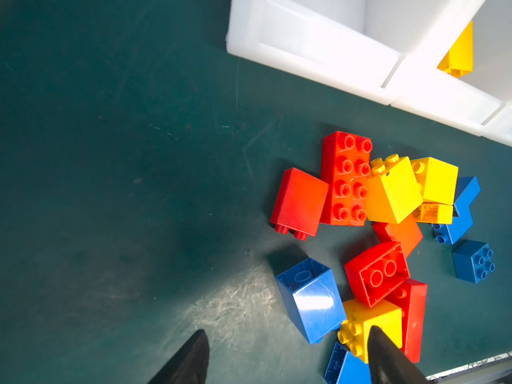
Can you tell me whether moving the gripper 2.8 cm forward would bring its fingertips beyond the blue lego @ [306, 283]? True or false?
false
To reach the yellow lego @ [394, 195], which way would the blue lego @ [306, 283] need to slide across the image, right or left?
right
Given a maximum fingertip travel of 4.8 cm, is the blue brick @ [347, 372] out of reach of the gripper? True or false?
true
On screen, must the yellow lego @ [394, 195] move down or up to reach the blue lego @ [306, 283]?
down
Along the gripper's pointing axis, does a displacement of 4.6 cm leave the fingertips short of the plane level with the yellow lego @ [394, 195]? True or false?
true
